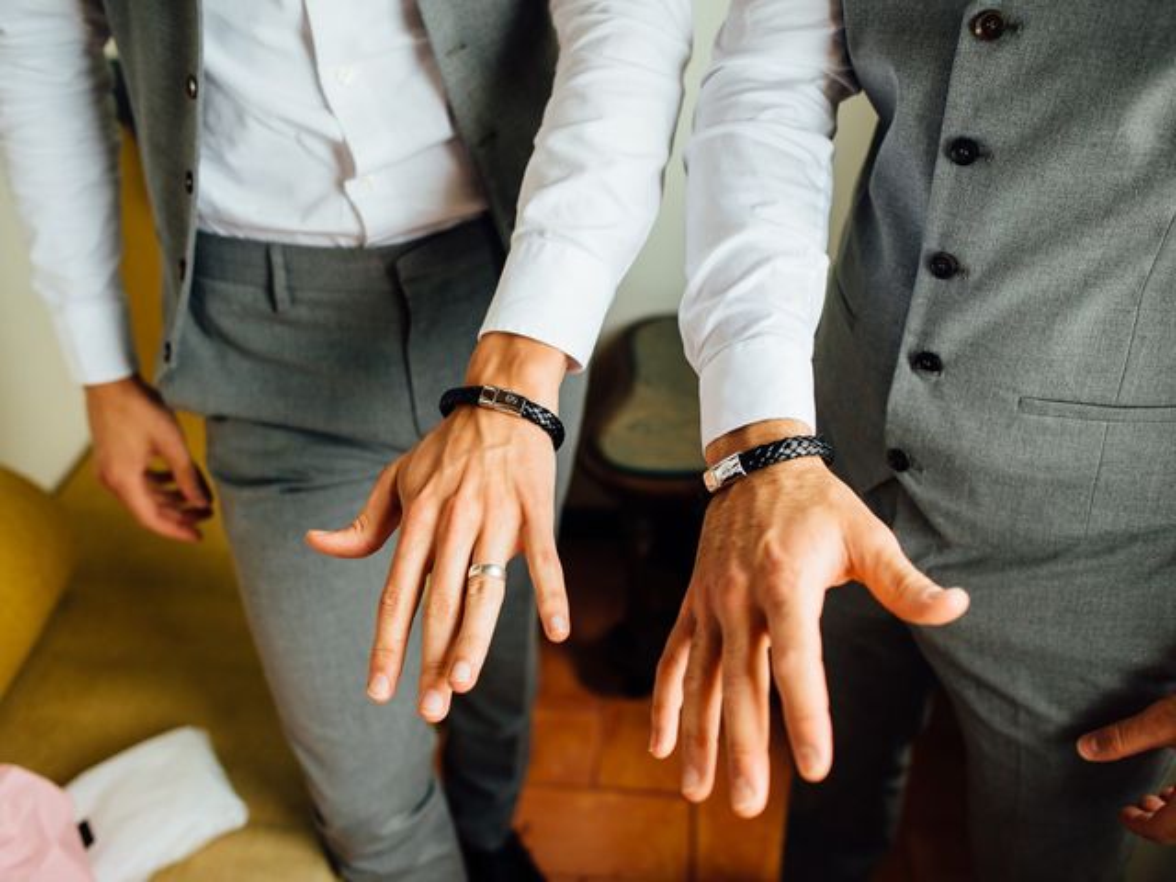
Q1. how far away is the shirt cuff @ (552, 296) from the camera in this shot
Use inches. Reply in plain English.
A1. 40.1 inches, roughly.

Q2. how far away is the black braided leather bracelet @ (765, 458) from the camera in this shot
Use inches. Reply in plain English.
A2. 36.5 inches, roughly.

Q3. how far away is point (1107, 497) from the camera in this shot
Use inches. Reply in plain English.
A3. 39.2 inches, roughly.

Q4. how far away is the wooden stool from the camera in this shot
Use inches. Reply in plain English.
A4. 69.2 inches, roughly.

